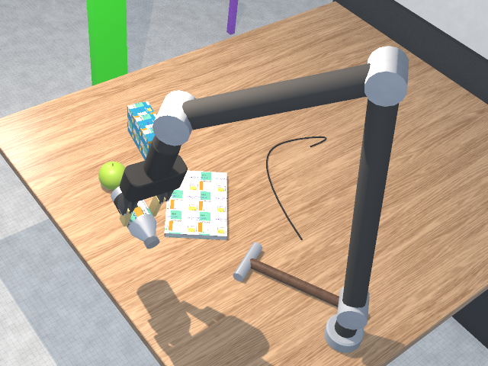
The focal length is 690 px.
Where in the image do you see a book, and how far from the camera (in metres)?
(198,207), 1.774 metres

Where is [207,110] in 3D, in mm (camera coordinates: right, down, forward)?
(-61, -118, 1133)

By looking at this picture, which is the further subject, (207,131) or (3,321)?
(3,321)

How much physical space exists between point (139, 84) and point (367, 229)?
109.6 cm

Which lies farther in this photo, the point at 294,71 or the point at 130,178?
the point at 294,71

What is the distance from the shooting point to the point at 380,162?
1160 millimetres

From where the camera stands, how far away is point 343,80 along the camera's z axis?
1.065 metres

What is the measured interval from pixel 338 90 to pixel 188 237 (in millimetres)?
761

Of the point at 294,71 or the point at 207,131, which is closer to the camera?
the point at 207,131

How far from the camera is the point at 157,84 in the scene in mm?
2146

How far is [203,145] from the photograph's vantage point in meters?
1.968

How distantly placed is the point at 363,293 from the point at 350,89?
1.680 ft

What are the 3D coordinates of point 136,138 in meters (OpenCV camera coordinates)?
(-0.300, -0.124, 1.919)

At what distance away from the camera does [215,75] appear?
221.0 centimetres

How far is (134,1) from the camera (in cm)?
422.2

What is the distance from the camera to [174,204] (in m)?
1.773

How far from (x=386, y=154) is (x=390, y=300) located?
602 mm

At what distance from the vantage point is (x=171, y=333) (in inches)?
59.84
